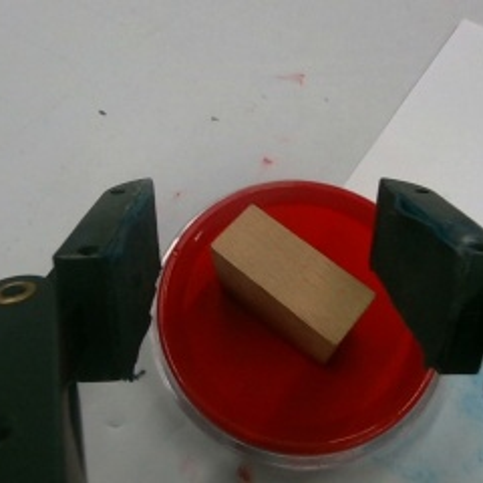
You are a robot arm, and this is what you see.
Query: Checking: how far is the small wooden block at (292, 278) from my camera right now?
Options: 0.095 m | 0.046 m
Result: 0.095 m
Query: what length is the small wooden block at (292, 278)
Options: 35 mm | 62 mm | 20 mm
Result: 35 mm
